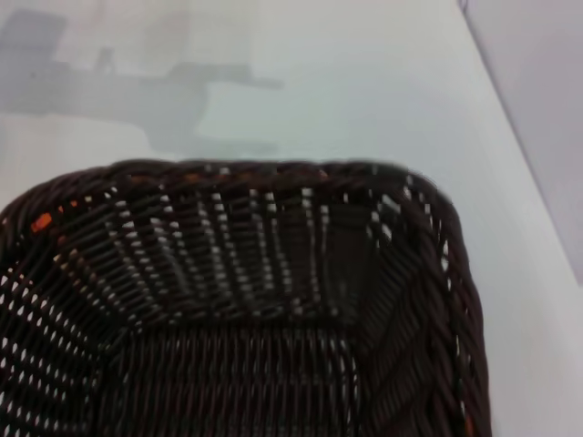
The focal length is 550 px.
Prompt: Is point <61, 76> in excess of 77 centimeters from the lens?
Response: no

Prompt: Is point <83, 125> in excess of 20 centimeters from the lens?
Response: yes

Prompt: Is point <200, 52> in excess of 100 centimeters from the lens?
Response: no

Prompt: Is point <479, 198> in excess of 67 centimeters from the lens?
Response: no

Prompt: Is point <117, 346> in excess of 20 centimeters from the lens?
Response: yes

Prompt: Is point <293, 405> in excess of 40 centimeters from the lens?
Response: no

